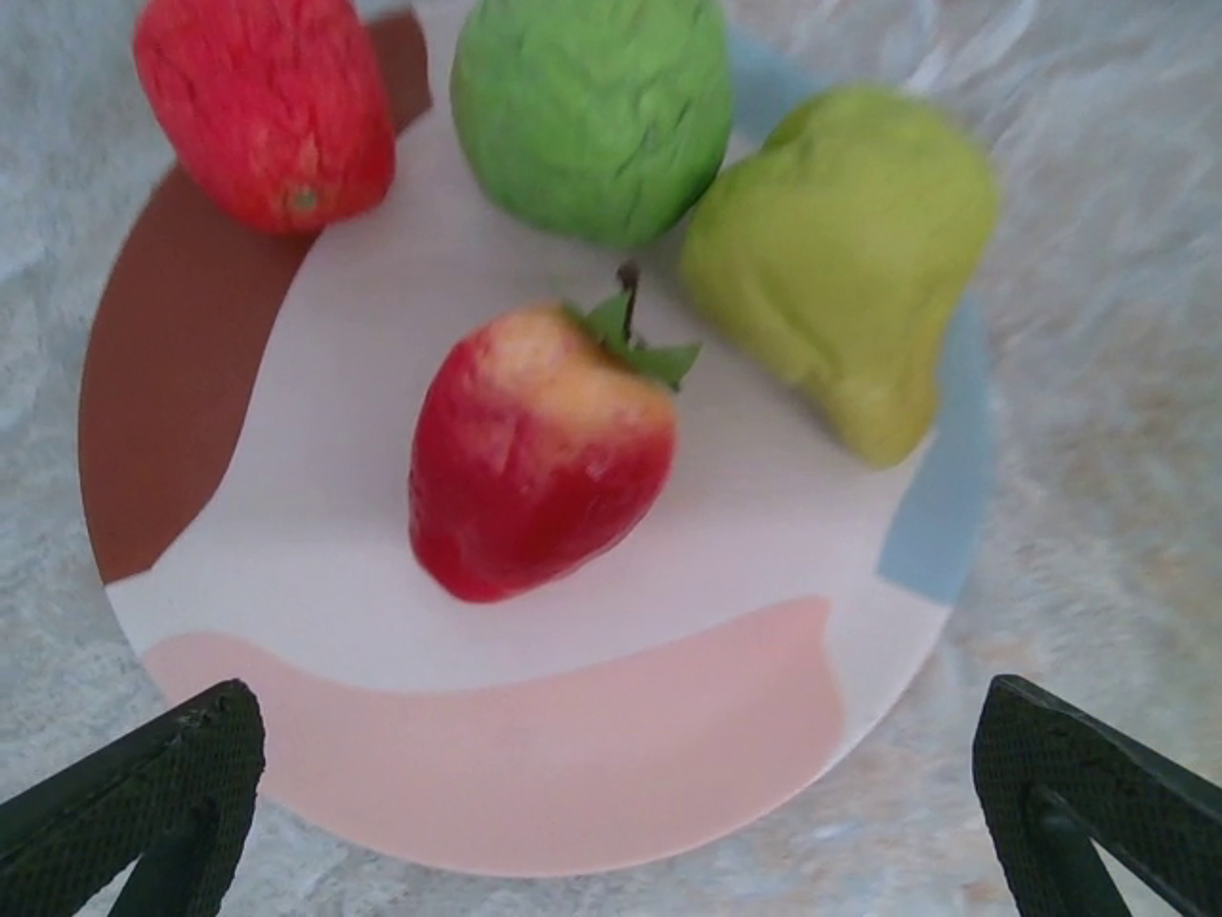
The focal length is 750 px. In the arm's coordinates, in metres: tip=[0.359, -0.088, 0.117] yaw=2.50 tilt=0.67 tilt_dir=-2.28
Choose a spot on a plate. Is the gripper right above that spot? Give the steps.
Plate: at (764, 574)
Spot straight below the gripper: (597, 659)
Offset right in the image ≈ 0.046 m
Offset up in the image ≈ 0.022 m
Image right, in the arm's axes = (cos(yaw), sin(yaw)) = (cos(2.50), sin(2.50)) = (-0.801, 0.598)
Image up, in the arm's axes = (-sin(yaw), cos(yaw)) = (-0.598, -0.801)
Move = offset right * image right + offset up * image up = 0.046 * (-0.801, 0.598) + 0.022 * (-0.598, -0.801) = (-0.050, 0.010) m
Target = tip + move = (0.359, -0.088) + (-0.050, 0.010) = (0.309, -0.078) m
Distance to move = sqrt((-0.050)^2 + 0.010^2) = 0.051 m
Lined up (within 0.02 m)? 0.051 >= 0.02, so no
